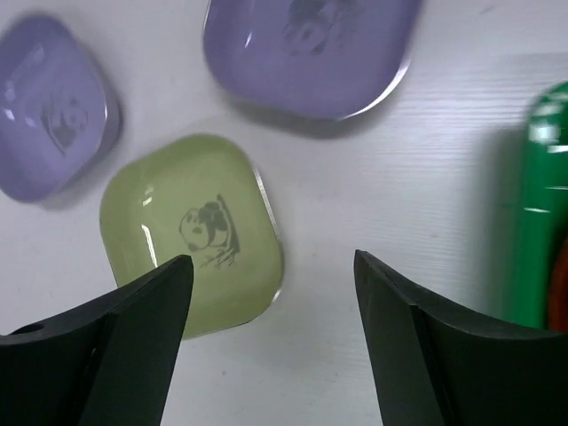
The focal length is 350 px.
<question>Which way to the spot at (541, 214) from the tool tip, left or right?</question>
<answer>Right.</answer>
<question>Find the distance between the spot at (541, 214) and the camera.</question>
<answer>21.3 cm.</answer>
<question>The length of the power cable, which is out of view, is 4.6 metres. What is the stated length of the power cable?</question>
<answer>The stated length of the power cable is 4.6 metres.</answer>
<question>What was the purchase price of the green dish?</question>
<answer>The photo cannot tell.</answer>
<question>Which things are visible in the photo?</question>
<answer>Purple and green dishes with printed designs, black gripper fingers, a green-rimmed red object, and a pale surface.</answer>
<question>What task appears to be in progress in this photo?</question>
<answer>The gripper appears to be positioned to pick up or arrange items on the surface.</answer>
